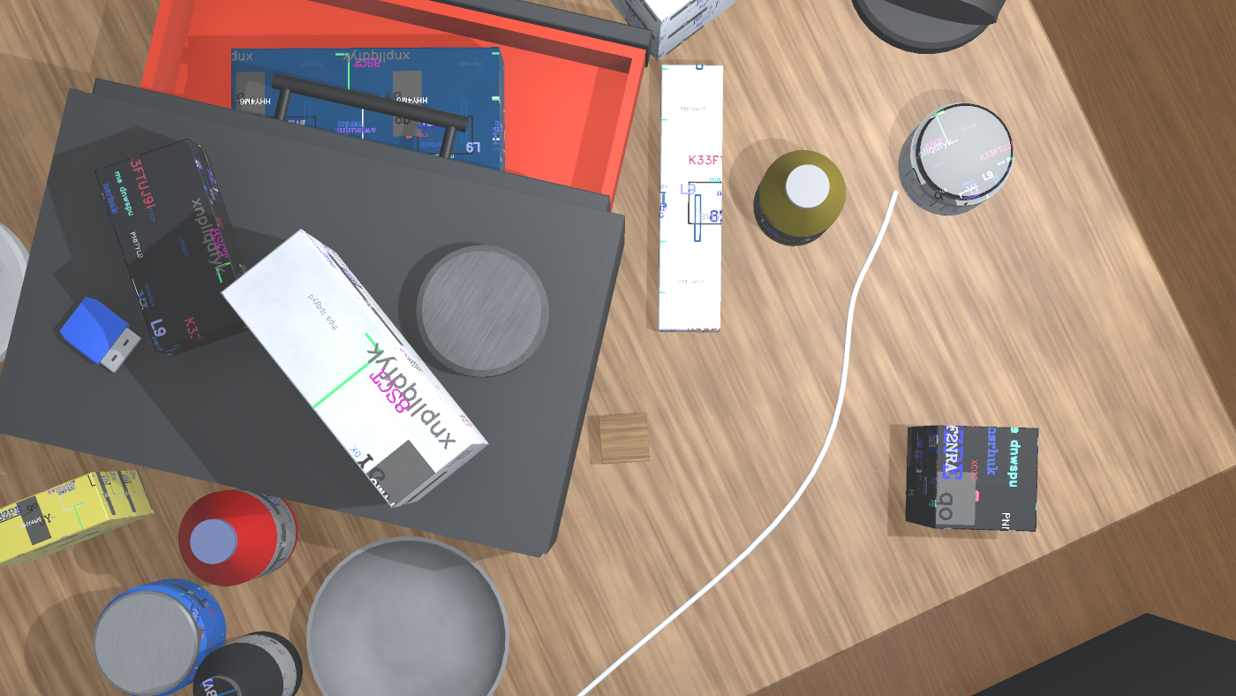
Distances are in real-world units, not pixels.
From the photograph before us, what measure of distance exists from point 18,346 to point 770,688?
1.28 metres

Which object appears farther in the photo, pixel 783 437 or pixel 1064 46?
pixel 1064 46

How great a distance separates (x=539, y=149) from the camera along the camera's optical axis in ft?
6.57

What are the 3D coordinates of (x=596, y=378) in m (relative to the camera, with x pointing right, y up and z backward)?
(-0.016, -0.023, -2.007)

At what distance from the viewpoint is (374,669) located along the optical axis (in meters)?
2.00

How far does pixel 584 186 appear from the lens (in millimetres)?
2001

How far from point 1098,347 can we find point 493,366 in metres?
0.52

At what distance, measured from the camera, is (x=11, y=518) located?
5.992 ft

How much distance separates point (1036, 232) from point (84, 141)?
709 mm

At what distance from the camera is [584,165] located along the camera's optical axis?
2.00m

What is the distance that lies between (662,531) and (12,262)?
20.44 inches

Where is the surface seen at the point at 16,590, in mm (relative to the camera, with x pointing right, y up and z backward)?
(-449, -181, -2002)

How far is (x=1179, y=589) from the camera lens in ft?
9.38

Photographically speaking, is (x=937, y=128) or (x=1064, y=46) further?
(x=1064, y=46)

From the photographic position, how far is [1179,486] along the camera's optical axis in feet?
6.57

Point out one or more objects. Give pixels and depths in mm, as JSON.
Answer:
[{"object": "box", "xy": [972, 477], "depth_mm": 1816}]

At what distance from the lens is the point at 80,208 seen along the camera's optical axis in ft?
5.80
